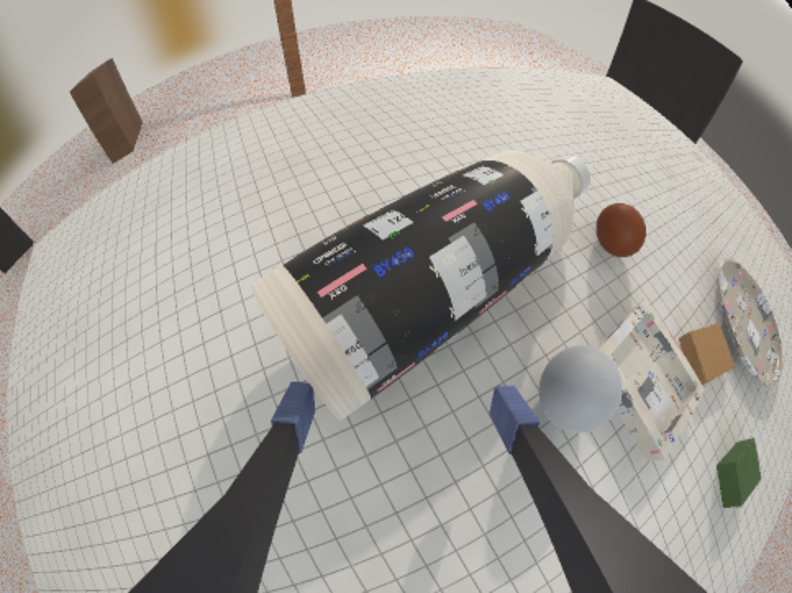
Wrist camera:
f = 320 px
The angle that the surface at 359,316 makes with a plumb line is 61 deg.
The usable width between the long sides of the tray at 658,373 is 51 millimetres.
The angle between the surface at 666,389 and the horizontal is 0 deg.
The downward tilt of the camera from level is 60 deg.
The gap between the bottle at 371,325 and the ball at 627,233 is 19 millimetres.
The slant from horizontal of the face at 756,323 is 1 deg.
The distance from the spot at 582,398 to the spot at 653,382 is 87 millimetres.
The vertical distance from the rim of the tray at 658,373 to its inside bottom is 8 millimetres.
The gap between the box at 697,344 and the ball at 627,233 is 70 millimetres.
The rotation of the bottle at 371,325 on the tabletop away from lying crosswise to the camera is 38 deg.
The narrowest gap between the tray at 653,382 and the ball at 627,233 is 34 millimetres.
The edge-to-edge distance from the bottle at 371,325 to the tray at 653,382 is 56 millimetres.
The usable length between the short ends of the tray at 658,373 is 64 millimetres.
